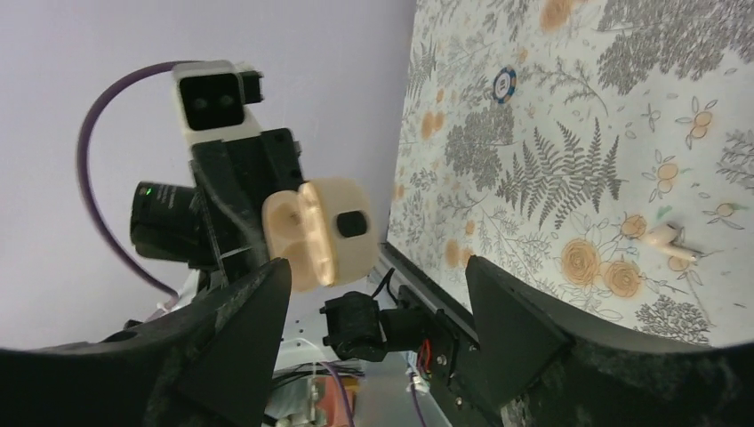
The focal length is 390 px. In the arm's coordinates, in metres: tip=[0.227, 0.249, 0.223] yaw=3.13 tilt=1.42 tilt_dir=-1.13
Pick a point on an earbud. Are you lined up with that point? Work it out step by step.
Earbud: pixel (663, 237)
Where the gripper would land, going straight down: (736, 276)
Offset right in the image ≈ -0.029 m
Offset up in the image ≈ 0.027 m
Image right, in the arm's axes = (cos(yaw), sin(yaw)) = (cos(3.13), sin(3.13)) = (-1.000, 0.012)
Image up, in the arm's axes = (-sin(yaw), cos(yaw)) = (-0.012, -1.000)
Move = offset right × image right + offset up × image up = -0.029 × (-1.000, 0.012) + 0.027 × (-0.012, -1.000) = (0.029, -0.027) m
New position = tip + move = (0.227, 0.249) + (0.029, -0.027) = (0.256, 0.222) m
Length of the move = √(0.029² + (-0.027)²) = 0.040 m
Lined up (within 0.02 m)? 0.040 ≥ 0.02, so no
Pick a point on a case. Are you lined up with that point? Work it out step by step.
Case: pixel (321, 230)
Where the gripper would land, going straight down: (736, 276)
Offset right in the image ≈ -0.033 m
Offset up in the image ≈ 0.019 m
Image right, in the arm's axes = (cos(yaw), sin(yaw)) = (cos(3.13), sin(3.13)) = (-1.000, 0.012)
Image up, in the arm's axes = (-sin(yaw), cos(yaw)) = (-0.012, -1.000)
Move = offset right × image right + offset up × image up = -0.033 × (-1.000, 0.012) + 0.019 × (-0.012, -1.000) = (0.033, -0.019) m
New position = tip + move = (0.227, 0.249) + (0.033, -0.019) = (0.260, 0.230) m
Length of the move = √(0.033² + (-0.019)²) = 0.038 m
Lined up (within 0.02 m)? 0.038 ≥ 0.02, so no
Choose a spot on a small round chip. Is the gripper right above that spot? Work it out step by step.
Small round chip: pixel (505, 84)
Where the gripper would land, going straight down: (736, 276)
Offset right in the image ≈ -0.176 m
Offset up in the image ≈ 0.224 m
Image right, in the arm's axes = (cos(yaw), sin(yaw)) = (cos(3.13), sin(3.13)) = (-1.000, 0.012)
Image up, in the arm's axes = (-sin(yaw), cos(yaw)) = (-0.012, -1.000)
Move = offset right × image right + offset up × image up = -0.176 × (-1.000, 0.012) + 0.224 × (-0.012, -1.000) = (0.173, -0.226) m
New position = tip + move = (0.227, 0.249) + (0.173, -0.226) = (0.400, 0.023) m
Length of the move = √(0.173² + (-0.226)²) = 0.285 m
Lined up (within 0.02 m)? 0.285 ≥ 0.02, so no
